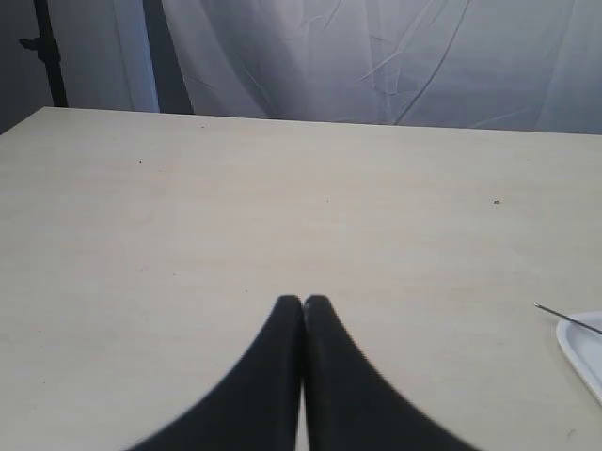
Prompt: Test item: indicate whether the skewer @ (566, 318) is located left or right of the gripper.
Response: right

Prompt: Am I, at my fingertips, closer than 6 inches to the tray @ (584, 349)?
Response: no

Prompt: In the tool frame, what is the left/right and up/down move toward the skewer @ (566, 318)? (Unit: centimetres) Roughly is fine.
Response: right by 20, then down by 13

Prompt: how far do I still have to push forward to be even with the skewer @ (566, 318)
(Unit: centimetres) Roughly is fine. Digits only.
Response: 20

